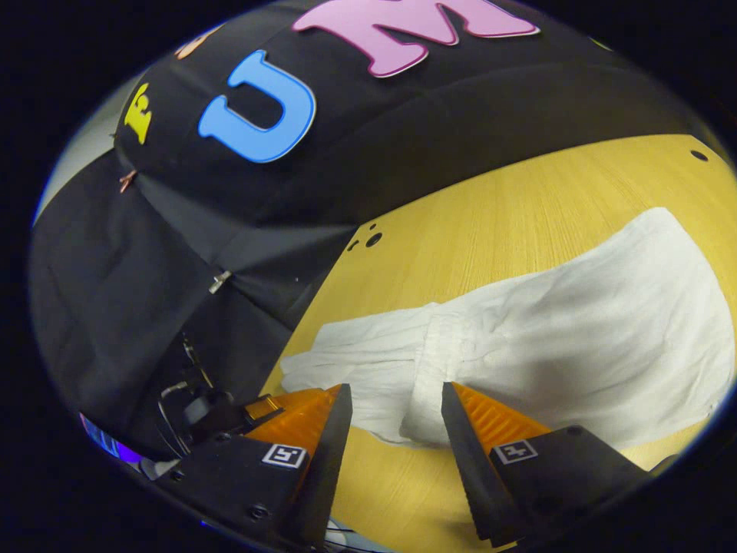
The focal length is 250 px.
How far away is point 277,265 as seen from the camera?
0.823 m

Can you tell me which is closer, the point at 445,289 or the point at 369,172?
the point at 445,289

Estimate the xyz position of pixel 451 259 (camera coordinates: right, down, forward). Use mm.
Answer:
(135, -31, 386)

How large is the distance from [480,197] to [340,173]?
338mm

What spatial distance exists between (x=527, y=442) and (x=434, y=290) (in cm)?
30.9

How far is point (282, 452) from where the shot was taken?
0.212ft

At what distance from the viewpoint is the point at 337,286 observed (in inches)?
23.80

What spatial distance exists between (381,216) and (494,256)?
0.438m

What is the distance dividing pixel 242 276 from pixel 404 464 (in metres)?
0.831

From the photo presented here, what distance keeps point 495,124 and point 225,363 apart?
3.978 feet

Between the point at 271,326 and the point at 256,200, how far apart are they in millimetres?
509

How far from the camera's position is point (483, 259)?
33.3 cm

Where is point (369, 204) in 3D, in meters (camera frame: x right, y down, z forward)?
(0.000, -0.225, 0.653)

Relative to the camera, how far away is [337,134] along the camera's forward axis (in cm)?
45.7

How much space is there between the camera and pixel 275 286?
0.851 meters

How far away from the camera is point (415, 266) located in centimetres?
44.0

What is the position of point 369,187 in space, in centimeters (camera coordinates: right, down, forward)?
(-0.1, -25.9, 59.6)

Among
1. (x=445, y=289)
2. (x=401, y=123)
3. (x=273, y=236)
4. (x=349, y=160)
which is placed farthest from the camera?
(x=273, y=236)

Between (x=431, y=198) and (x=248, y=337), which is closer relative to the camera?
(x=431, y=198)

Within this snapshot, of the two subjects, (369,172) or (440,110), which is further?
(369,172)

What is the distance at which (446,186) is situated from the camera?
0.549 metres

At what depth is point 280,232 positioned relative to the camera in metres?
0.782

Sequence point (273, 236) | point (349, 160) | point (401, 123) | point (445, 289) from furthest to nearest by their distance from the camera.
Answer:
point (273, 236), point (349, 160), point (401, 123), point (445, 289)
